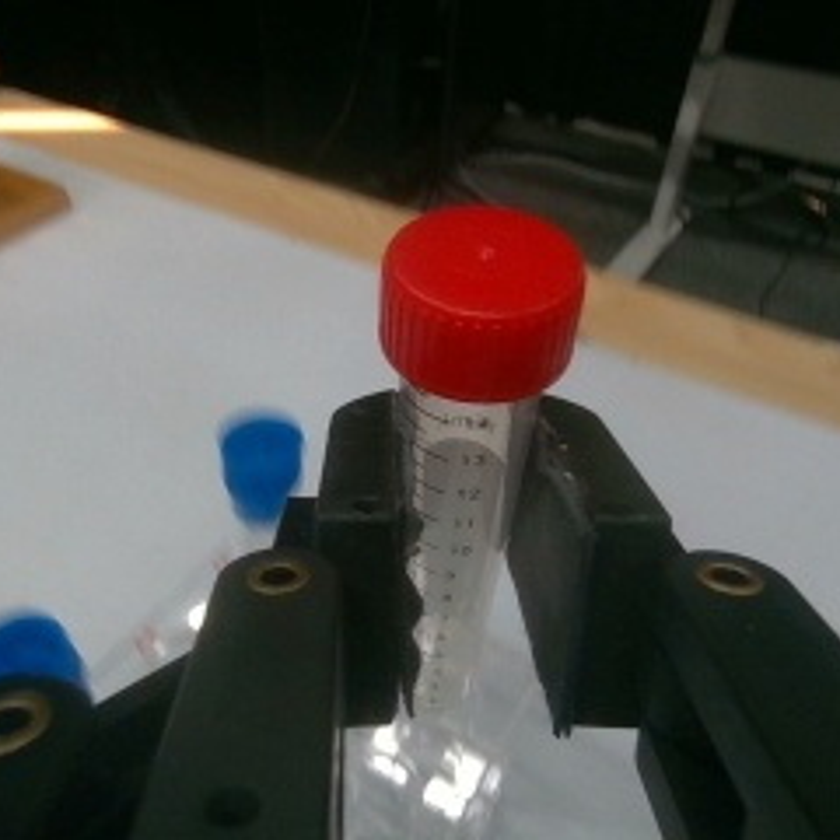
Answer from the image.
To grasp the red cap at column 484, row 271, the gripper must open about 1.7 cm.
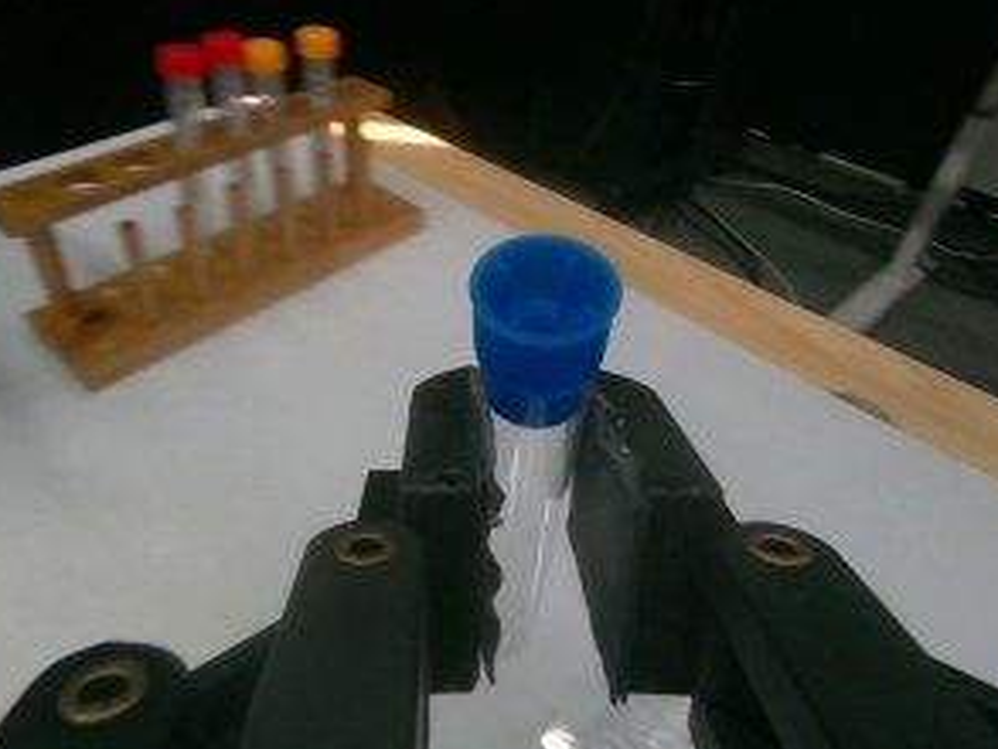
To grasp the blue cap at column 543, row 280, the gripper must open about 1.3 cm.
